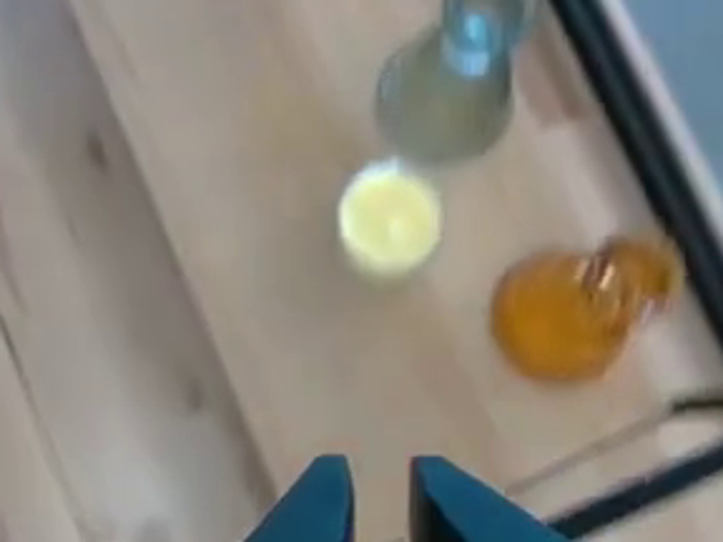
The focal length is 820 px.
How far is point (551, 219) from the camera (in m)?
0.41
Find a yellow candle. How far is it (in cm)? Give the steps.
Position in the image: (387, 201)
Opposite edges: (390, 161), (390, 277)
Apparent size = 277 - 161 = 116 px
Physical size ≈ 5.4 cm
Depth = focal length * physical size / apparent size = 820 * 5.4 / 116 = 38.2 cm
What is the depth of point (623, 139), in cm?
46.7
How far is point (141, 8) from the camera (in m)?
0.42
